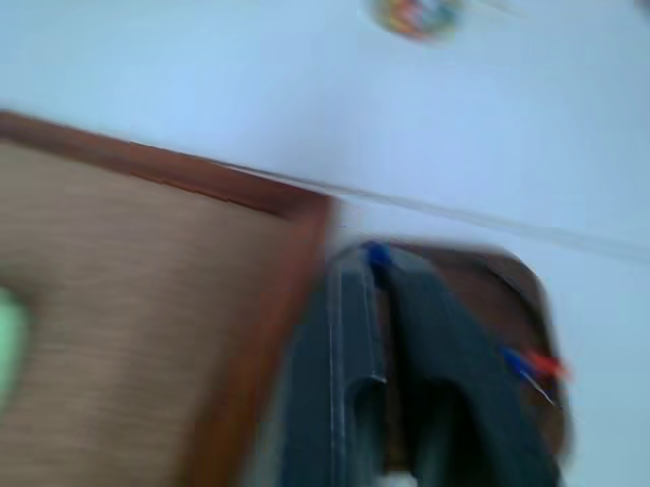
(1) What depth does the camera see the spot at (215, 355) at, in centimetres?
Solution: approx. 14.3 centimetres
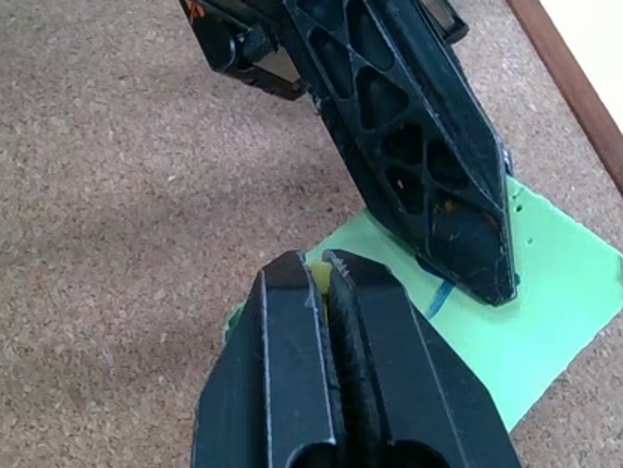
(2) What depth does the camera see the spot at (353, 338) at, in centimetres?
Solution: approx. 7.4 centimetres
